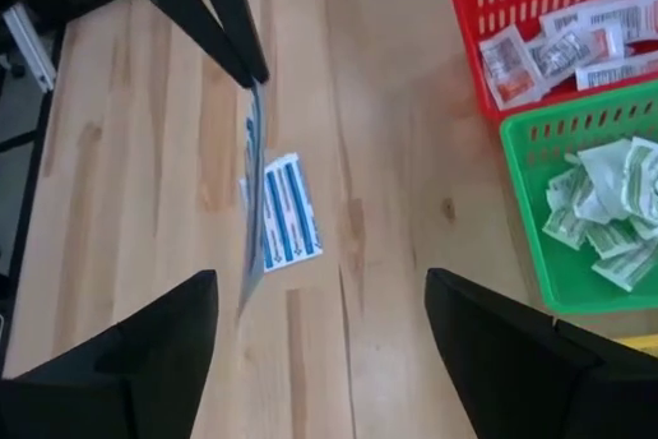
The in-plane displacement between the gripper axis and the green bin at (x=653, y=110) amounts to 19.1 cm right and 3.3 cm up.
The in-plane displacement between the gripper axis and the white bandage packet at (x=593, y=74) amounts to 18.6 cm right and 5.1 cm up.
The gripper's remaining advance to be level with the green bin at (x=653, y=110) is 14.0 cm.
The axial distance from the jaws to the white bandage packet at (x=593, y=74) is 18.8 cm.
